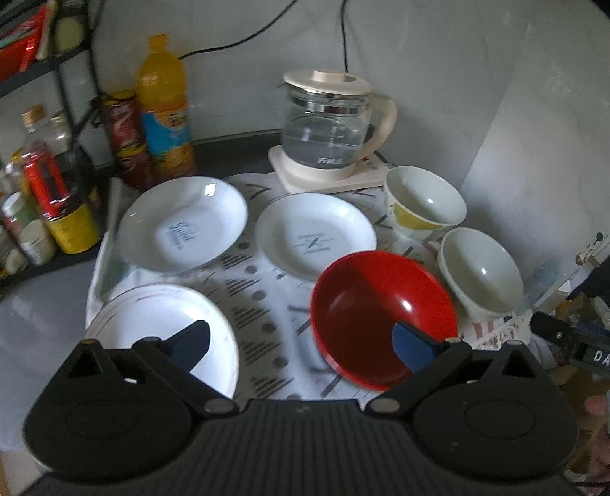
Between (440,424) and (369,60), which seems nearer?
(440,424)

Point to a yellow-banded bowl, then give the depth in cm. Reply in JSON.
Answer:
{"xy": [425, 202], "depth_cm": 49.3}

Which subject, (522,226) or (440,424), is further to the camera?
(522,226)

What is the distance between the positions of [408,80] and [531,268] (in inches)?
29.15

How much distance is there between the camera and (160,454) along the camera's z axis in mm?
40

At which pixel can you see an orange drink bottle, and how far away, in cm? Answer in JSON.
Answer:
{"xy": [164, 107], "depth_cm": 36.9}

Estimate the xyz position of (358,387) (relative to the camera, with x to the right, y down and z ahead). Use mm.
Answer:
(60, 138, 272)

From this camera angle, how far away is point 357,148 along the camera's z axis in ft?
1.515

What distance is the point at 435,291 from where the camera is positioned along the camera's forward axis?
303 mm

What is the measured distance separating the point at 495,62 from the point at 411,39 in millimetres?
363

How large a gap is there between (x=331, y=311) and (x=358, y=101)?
1.065ft

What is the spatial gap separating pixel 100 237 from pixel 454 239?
53.5 centimetres

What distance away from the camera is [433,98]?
62.2 centimetres

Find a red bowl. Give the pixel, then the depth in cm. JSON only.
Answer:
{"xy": [381, 313], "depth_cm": 33.3}

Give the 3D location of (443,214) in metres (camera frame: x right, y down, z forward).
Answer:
(0.253, -0.071, 0.462)

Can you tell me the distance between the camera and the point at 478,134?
771mm

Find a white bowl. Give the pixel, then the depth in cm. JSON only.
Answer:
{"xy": [480, 275], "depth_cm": 38.0}

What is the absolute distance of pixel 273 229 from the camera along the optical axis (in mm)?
418

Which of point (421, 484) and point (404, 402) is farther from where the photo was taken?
point (404, 402)

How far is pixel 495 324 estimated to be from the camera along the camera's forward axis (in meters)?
0.323

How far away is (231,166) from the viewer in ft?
1.724

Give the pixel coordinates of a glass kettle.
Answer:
(328, 126)
